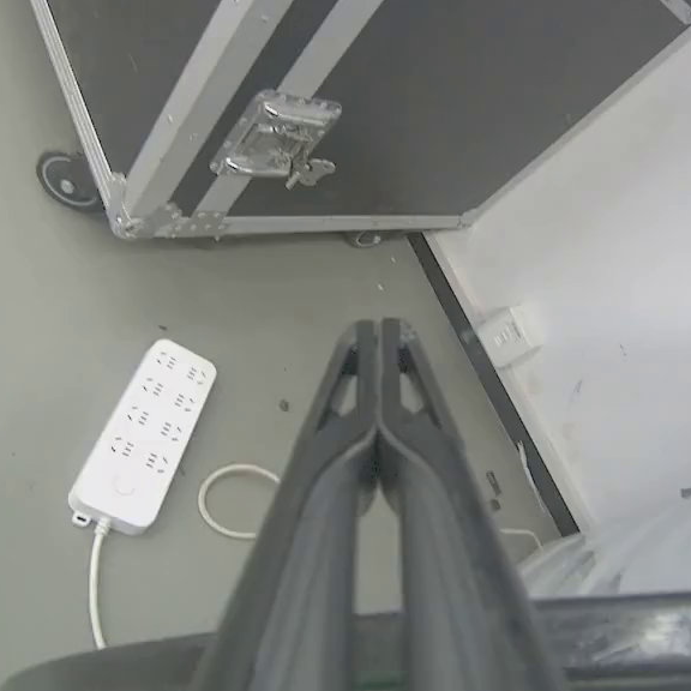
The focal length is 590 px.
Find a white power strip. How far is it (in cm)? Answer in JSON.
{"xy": [145, 436], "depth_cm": 72.7}
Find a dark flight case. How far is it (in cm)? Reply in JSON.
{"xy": [402, 64], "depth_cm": 78.1}
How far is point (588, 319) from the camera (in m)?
1.152
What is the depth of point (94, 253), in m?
0.863
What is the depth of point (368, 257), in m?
1.275
